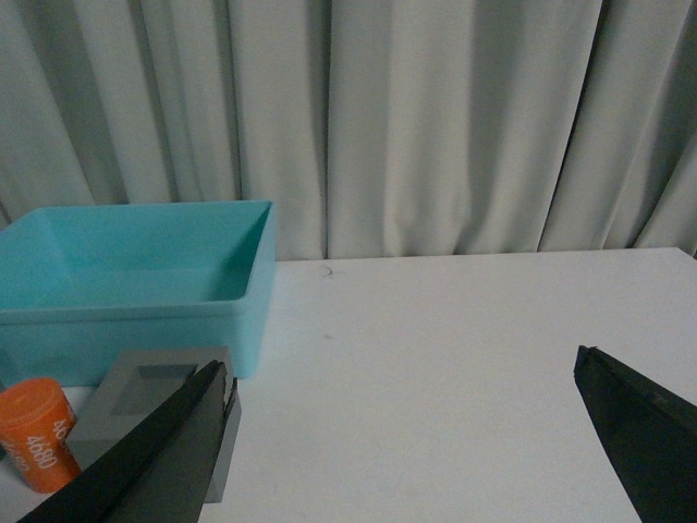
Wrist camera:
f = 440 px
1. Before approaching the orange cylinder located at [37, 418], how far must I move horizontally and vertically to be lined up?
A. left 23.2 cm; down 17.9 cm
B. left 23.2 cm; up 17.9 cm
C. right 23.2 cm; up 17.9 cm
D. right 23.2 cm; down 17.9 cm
A
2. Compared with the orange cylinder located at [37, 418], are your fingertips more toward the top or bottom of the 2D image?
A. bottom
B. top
B
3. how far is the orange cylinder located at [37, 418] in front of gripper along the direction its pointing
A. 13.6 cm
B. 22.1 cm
A
